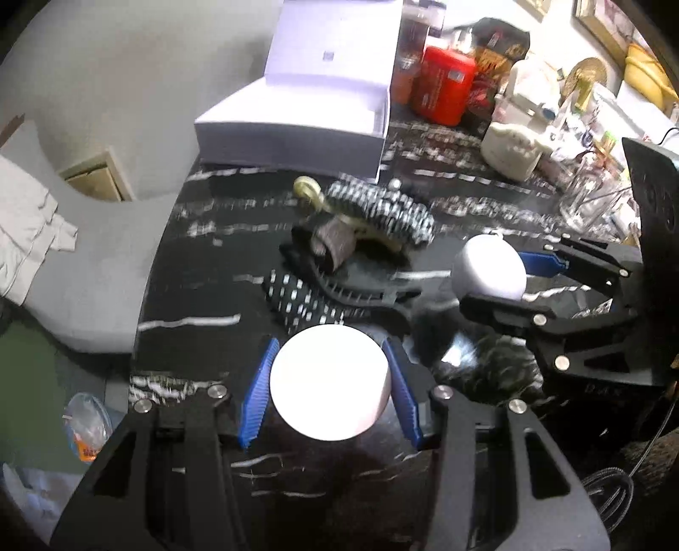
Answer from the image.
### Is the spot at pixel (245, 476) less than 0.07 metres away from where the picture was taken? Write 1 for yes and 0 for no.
0

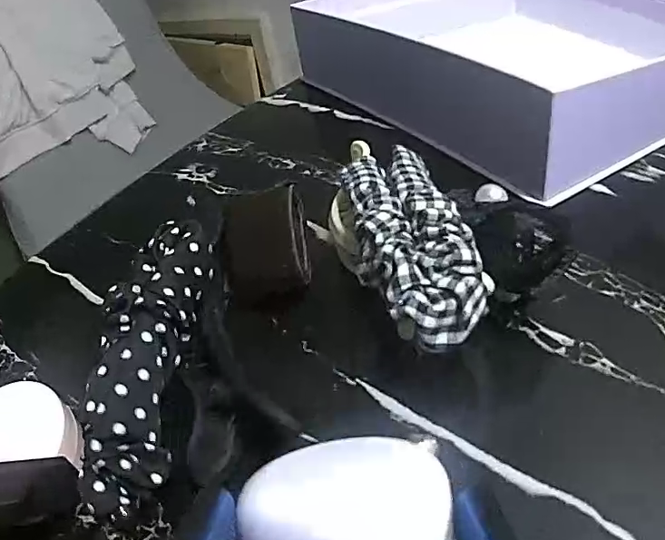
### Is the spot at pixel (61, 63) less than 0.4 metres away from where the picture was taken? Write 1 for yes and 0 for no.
0

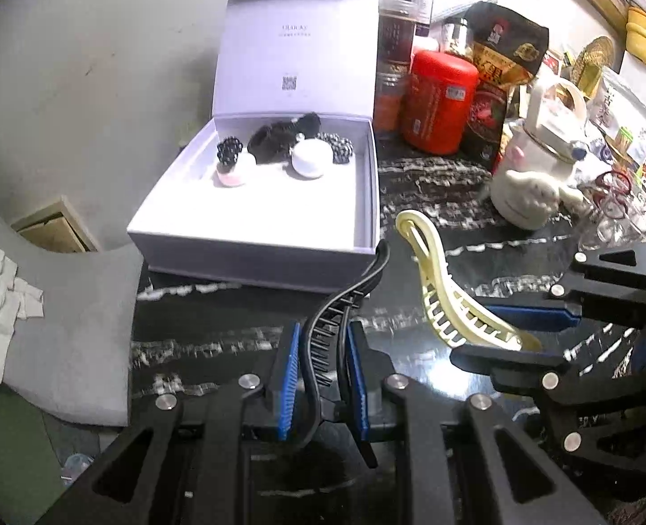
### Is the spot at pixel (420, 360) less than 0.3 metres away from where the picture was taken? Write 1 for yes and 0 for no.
1

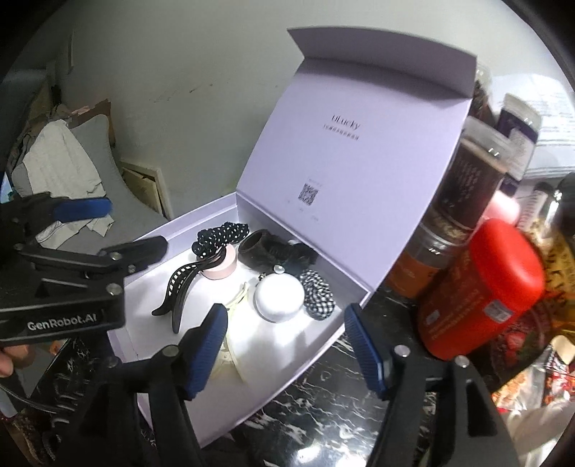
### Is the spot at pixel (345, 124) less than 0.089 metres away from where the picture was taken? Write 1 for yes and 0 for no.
0

